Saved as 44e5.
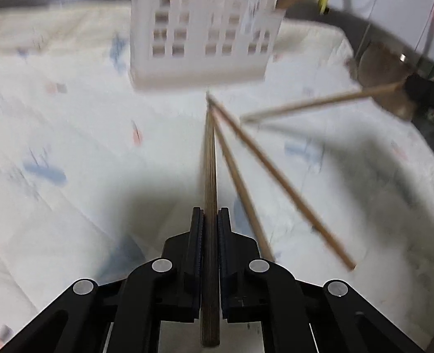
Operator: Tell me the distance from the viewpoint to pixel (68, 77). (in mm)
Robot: 274 millimeters
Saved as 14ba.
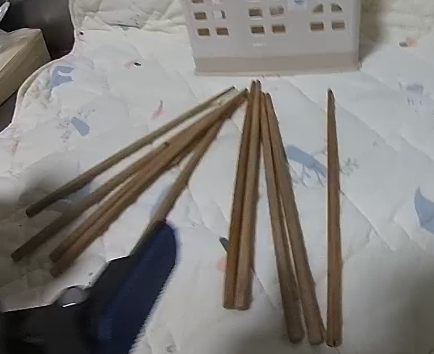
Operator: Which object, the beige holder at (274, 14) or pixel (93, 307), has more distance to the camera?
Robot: the beige holder at (274, 14)
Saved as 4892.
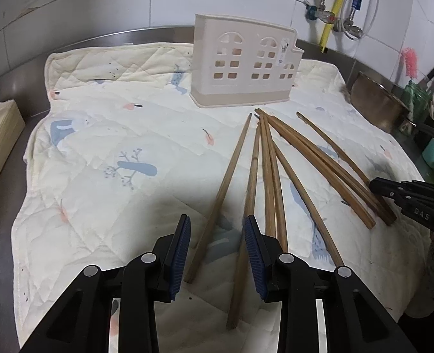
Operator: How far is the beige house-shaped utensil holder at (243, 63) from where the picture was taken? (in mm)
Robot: 252 millimeters
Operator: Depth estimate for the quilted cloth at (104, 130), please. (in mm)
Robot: 230 millimeters
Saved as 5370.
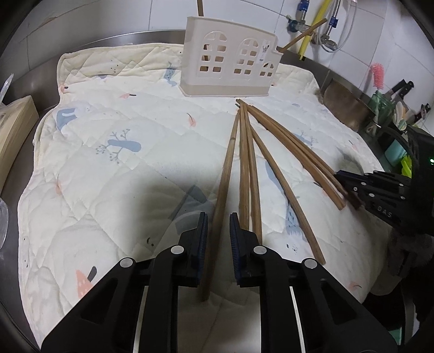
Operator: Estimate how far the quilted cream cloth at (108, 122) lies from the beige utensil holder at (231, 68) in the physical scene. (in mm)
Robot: 213 millimeters
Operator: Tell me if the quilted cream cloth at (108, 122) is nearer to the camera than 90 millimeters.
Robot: no
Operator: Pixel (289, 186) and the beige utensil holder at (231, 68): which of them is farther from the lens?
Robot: the beige utensil holder at (231, 68)
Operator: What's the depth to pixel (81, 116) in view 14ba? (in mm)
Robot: 389 millimeters
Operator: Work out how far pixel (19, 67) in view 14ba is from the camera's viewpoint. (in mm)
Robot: 527 millimeters
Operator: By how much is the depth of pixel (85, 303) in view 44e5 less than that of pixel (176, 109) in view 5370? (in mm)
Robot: 172 millimeters
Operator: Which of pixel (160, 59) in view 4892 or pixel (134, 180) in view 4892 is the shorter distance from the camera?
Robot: pixel (134, 180) in view 4892
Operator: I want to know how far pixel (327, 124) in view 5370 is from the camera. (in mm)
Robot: 315 millimeters
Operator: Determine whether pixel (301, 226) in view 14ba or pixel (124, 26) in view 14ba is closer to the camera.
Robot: pixel (301, 226) in view 14ba
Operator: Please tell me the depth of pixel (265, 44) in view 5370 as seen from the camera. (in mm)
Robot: 220 millimeters
